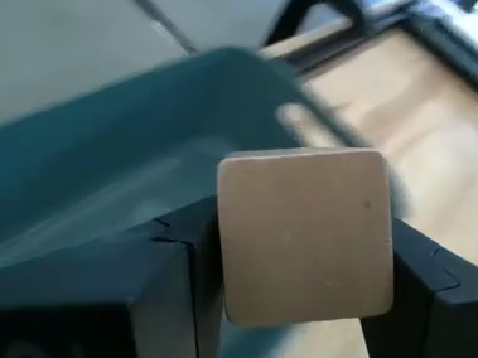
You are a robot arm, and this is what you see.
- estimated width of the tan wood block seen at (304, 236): 3 cm
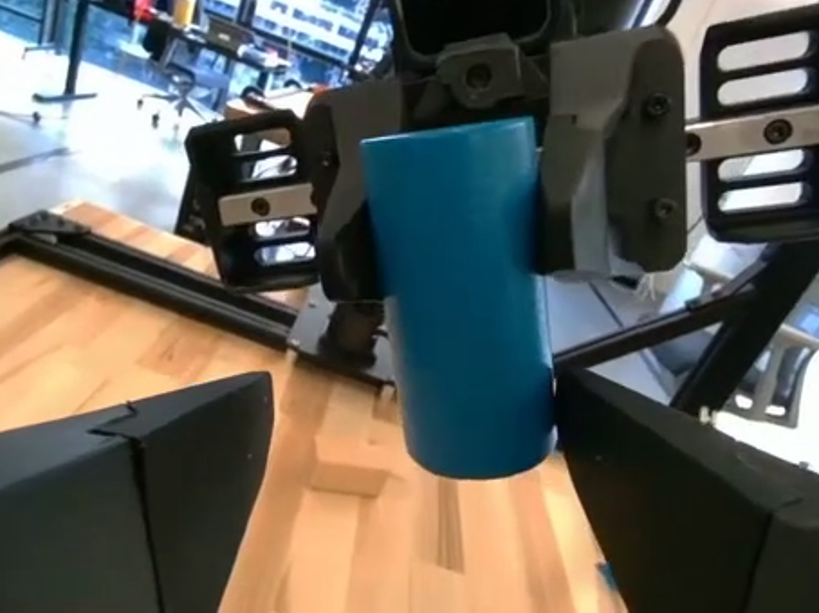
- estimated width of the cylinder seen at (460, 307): 3 cm
